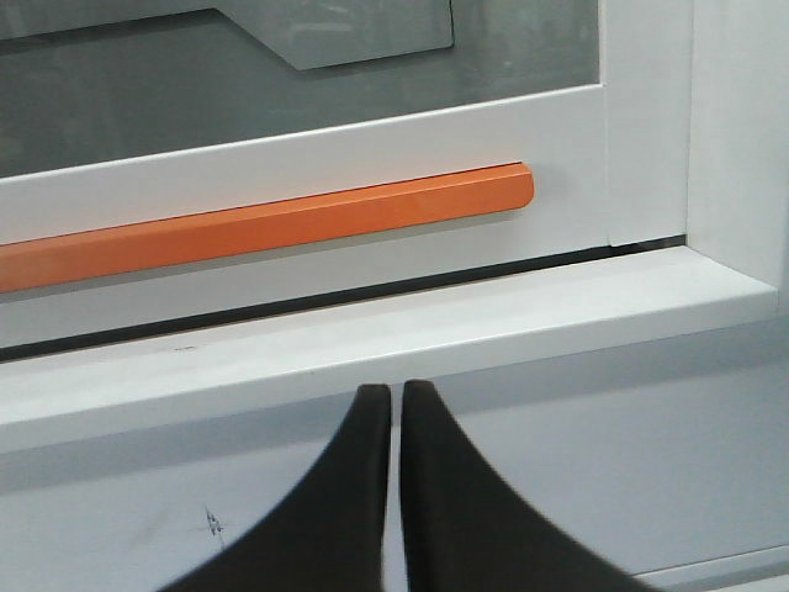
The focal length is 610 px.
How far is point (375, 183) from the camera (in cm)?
37.7
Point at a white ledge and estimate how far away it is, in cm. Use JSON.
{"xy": [609, 302], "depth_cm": 36.7}
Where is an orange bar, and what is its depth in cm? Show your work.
Pixel: (69, 258)
Opposite edges: (261, 205), (268, 248)
Span in pixels = √((268 - 261)² + (248 - 205)²) = 44 px
Actual span ≈ 2.6 cm
Distance = focal length · actual span / span in pixels = 610 · 2.6 / 44 = 36.0 cm
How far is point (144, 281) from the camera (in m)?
0.376
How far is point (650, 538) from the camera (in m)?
0.422
